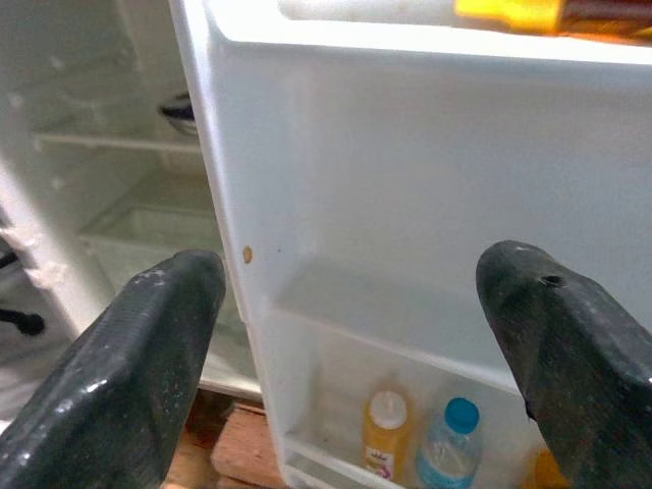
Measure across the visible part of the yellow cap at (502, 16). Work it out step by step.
Real size: about 4.1 cm
Opposite edges: (467, 16), (559, 16)
Size in pixels = 559 - 467 = 92 px
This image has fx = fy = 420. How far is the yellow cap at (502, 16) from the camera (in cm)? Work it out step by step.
Depth = focal length * real size / size in pixels = 420 * 4.1 / 92 = 18.7 cm
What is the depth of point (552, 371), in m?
0.073
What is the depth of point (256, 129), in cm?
25.9
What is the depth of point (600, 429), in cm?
6.2
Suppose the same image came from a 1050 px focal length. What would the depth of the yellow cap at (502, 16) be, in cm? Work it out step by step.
Depth = focal length * real size / size in pixels = 1050 * 4.1 / 92 = 46.8 cm
